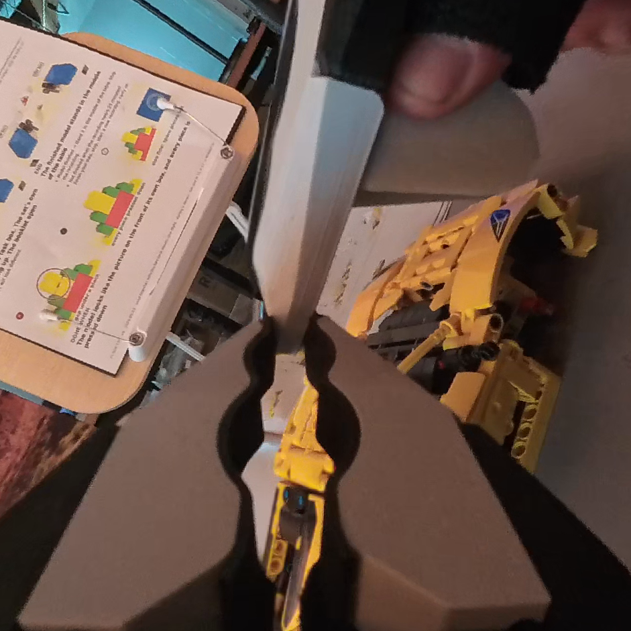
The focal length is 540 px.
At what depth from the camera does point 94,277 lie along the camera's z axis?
0.484m

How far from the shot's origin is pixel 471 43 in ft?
0.350

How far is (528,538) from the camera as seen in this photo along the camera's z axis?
7.2 cm

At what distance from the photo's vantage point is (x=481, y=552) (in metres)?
0.070

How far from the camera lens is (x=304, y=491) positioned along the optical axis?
0.221 metres

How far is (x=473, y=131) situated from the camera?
0.122m

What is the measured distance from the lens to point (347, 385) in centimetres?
10.4

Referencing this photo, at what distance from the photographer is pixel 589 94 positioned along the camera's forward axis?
0.309 m
